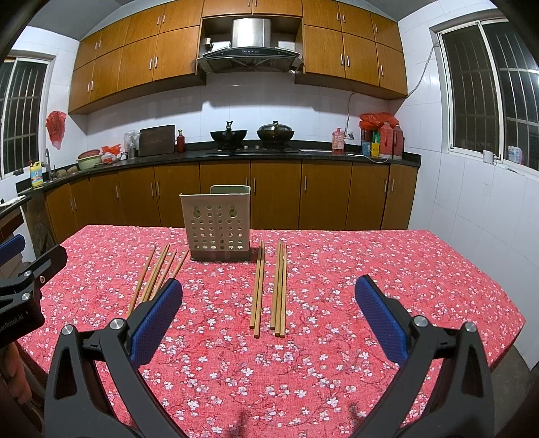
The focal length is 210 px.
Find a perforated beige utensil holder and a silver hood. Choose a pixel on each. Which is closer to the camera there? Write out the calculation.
Perforated beige utensil holder: pixel (216, 219), depth ≈ 38.7 cm
Silver hood: pixel (249, 54), depth ≈ 127.8 cm
Depths: 38.7 < 127.8
Answer: perforated beige utensil holder
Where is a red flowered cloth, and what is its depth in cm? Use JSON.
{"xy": [221, 382], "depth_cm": 17.7}
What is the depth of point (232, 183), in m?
1.512
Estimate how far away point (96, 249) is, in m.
0.414
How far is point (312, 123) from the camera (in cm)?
191.7
